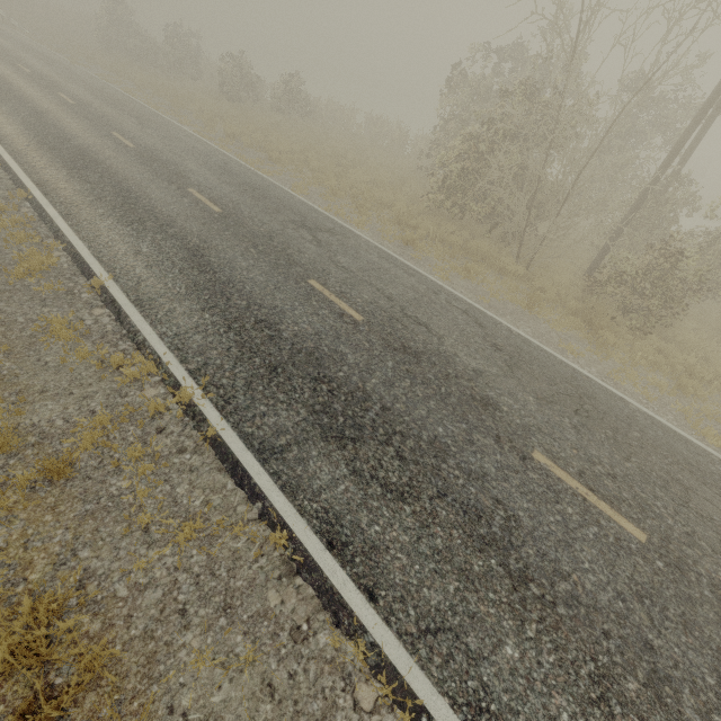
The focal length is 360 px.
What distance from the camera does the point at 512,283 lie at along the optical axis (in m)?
11.3

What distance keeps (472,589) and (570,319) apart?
8796 millimetres

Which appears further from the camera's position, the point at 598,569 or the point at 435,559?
the point at 598,569

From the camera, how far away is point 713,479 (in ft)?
21.1

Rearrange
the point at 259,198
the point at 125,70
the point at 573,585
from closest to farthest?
the point at 573,585, the point at 259,198, the point at 125,70

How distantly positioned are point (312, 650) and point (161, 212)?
10.1m

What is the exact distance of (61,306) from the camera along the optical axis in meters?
6.40

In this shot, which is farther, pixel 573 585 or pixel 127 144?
pixel 127 144

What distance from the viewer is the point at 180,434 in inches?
197

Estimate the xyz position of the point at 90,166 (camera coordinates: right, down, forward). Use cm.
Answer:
(-806, -581, 1077)

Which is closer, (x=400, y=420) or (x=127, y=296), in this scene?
(x=400, y=420)

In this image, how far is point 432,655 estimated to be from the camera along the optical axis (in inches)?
142

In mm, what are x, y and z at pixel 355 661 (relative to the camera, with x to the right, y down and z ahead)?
(-50, 2970, 3553)

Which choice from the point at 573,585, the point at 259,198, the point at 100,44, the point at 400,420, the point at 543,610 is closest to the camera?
the point at 543,610

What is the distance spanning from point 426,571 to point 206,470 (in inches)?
118

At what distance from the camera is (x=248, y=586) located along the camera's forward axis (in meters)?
3.86

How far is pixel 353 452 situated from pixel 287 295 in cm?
404

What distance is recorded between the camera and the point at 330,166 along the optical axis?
1650 cm

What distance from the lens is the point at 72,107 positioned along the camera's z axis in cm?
1482

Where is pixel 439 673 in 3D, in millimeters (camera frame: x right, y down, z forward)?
(775, 3049, 3516)

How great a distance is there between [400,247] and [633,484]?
29.6 feet

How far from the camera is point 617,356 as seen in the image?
9.55 metres
